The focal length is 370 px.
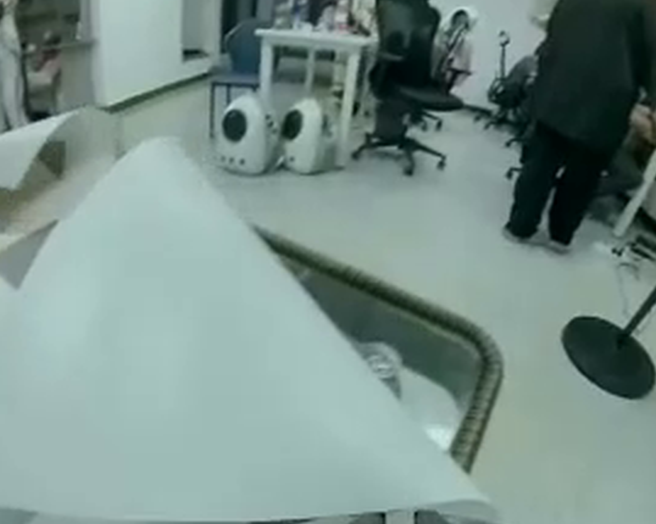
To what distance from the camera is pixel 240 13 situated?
5.234 meters

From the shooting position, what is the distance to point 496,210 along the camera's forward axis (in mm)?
2120

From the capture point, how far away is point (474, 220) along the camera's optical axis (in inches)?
77.09

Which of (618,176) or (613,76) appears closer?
(613,76)

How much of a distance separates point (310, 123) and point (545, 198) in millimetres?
1314

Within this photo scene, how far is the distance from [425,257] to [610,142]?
0.963 m

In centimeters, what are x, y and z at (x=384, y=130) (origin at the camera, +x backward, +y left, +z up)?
(-296.3, -42.8, 107.6)

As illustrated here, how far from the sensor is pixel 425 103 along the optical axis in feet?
7.173

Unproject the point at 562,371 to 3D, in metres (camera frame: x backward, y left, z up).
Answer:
(-1.072, -0.810, -0.363)

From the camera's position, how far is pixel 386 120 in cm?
293.3

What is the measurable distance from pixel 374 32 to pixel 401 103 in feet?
3.885

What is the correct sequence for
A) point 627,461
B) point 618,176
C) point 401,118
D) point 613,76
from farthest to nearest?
point 401,118 > point 618,176 > point 613,76 > point 627,461

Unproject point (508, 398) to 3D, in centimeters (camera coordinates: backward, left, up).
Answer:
(-98.2, -54.9, -41.0)

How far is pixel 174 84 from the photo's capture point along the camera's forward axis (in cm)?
433.0

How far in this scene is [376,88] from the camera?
7.589ft

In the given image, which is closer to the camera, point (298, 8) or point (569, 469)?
point (569, 469)

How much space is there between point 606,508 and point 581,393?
410 millimetres

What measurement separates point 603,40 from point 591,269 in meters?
1.131

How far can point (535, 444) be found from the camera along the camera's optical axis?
84.2 cm

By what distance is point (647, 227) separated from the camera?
93.32 inches

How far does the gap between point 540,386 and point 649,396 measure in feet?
1.612

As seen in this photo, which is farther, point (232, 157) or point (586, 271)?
point (232, 157)

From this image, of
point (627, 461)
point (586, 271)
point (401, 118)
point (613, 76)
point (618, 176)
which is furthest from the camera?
point (401, 118)
